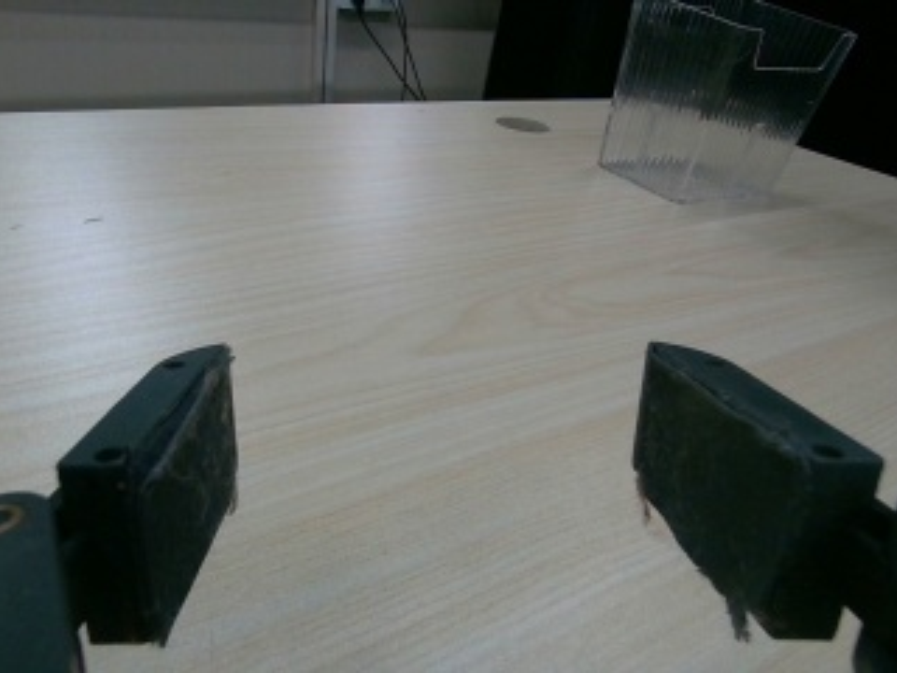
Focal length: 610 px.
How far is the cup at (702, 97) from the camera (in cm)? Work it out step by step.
Actual span ~ 12.6 cm
Opposite edges: (618, 78), (807, 121)
Span in pixels = sqrt((807 - 618)**2 + (121 - 78)**2) = 194 px
Depth = focal length * actual span / span in pixels = 610 * 12.6 / 194 = 39.6 cm
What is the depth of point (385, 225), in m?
0.320
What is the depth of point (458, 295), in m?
0.268
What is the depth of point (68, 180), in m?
0.316
